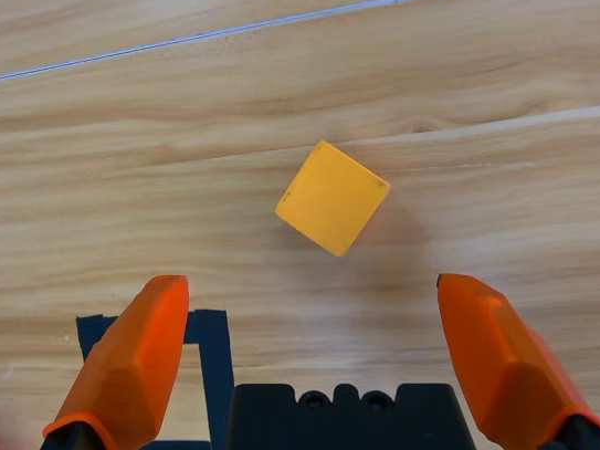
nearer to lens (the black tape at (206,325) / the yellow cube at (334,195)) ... the yellow cube
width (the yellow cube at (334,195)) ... 39 millimeters
